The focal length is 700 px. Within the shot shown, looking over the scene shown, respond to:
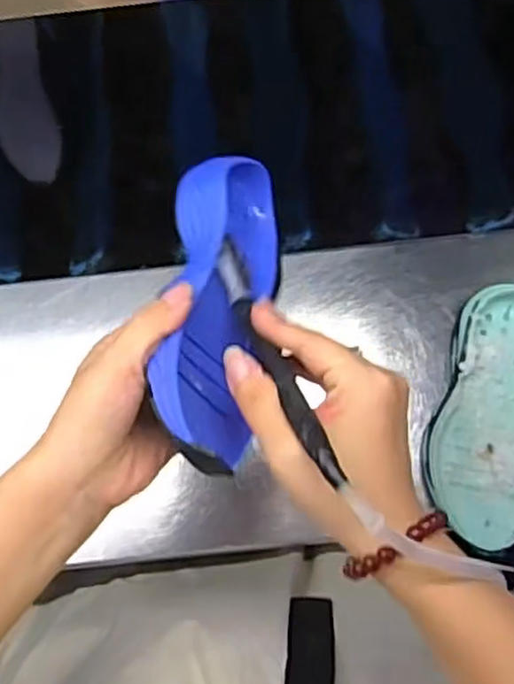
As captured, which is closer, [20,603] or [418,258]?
[20,603]

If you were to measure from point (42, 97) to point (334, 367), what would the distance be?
1.559ft

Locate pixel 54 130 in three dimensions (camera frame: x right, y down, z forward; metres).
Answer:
(-0.195, -0.204, 0.647)

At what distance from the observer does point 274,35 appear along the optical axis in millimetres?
676

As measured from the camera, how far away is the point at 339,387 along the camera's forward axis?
0.315 m

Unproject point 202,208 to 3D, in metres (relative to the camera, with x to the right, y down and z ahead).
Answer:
(-0.032, -0.078, 0.395)

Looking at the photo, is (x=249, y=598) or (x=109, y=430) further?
(x=249, y=598)

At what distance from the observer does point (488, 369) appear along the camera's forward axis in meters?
0.547

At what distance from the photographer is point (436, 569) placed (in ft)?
0.995

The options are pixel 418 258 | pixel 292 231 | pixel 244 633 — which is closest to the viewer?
pixel 244 633

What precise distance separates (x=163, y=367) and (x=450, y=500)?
292 millimetres

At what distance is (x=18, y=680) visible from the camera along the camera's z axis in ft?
1.713

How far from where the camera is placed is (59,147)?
25.56 inches

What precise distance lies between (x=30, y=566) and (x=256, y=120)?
503 millimetres

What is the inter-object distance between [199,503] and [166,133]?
358 millimetres

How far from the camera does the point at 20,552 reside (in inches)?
12.67

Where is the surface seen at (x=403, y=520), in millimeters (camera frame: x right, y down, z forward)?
(64, 78, 317)

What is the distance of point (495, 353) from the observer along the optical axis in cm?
55.0

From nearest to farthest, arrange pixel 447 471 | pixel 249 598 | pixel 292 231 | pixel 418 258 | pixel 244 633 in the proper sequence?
pixel 244 633
pixel 249 598
pixel 447 471
pixel 418 258
pixel 292 231

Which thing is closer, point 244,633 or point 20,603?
point 20,603

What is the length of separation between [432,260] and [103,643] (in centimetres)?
39.0

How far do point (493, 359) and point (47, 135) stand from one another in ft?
1.469

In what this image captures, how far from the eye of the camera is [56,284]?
582 mm
